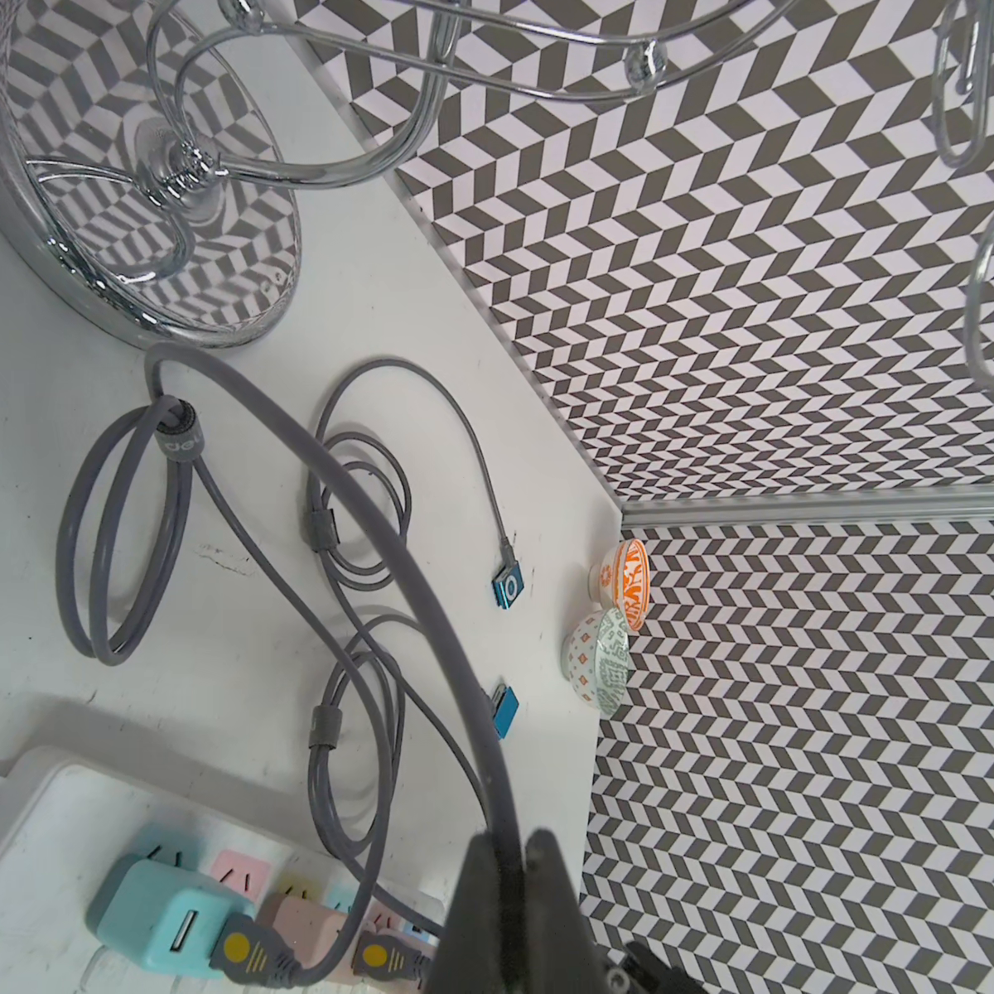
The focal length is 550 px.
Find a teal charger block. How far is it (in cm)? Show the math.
Position in the image: (161, 909)
Edges: (102, 888), (216, 942)
Apparent size = sqrt((216 - 102)^2 + (942 - 888)^2) = 126 px
True size ≈ 5.3 cm
Distance from the camera = focal length * true size / apparent size = 550 * 5.3 / 126 = 23.1 cm
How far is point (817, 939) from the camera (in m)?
0.652
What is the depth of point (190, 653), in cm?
29.2
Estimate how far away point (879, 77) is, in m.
0.318
